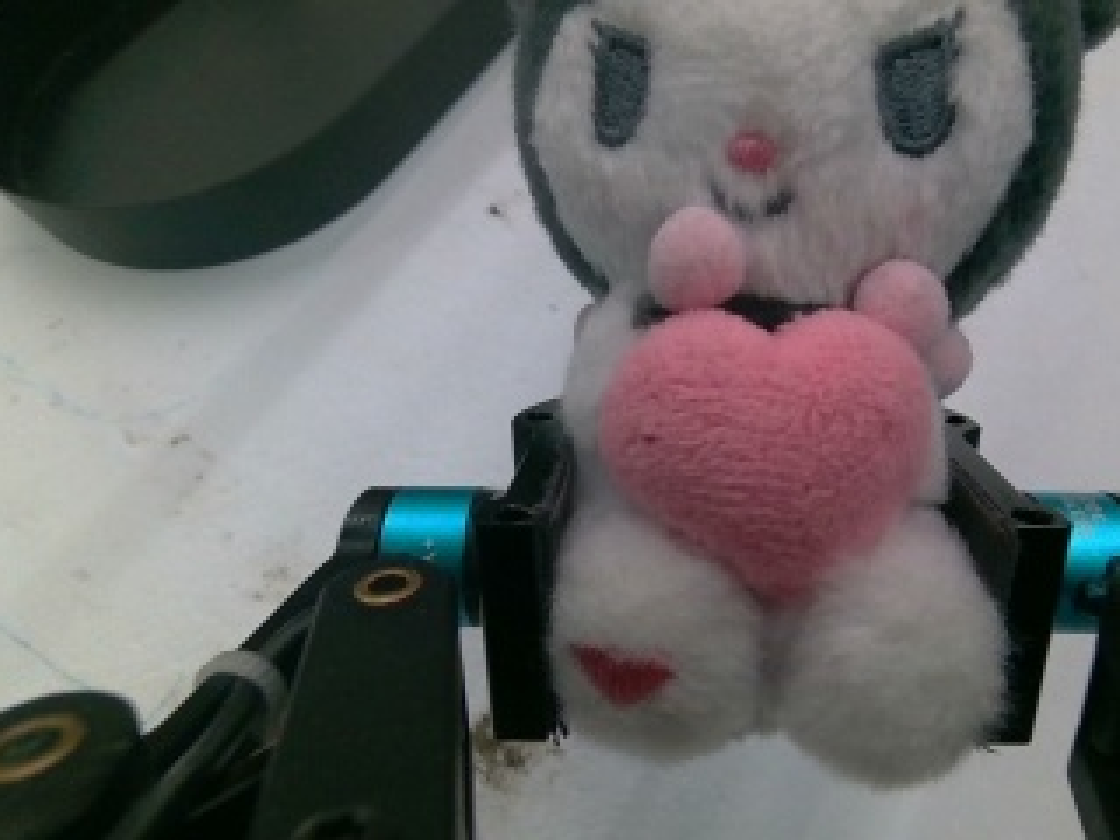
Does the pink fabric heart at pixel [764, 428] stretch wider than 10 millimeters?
Yes.

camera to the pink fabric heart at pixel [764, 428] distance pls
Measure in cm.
Around 5.5 centimeters.

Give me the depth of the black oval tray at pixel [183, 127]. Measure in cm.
Around 26.8 centimeters.

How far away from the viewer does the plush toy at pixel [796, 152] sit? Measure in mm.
Around 61 millimeters.

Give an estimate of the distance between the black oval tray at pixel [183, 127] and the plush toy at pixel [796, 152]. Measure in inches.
Around 11.3 inches.

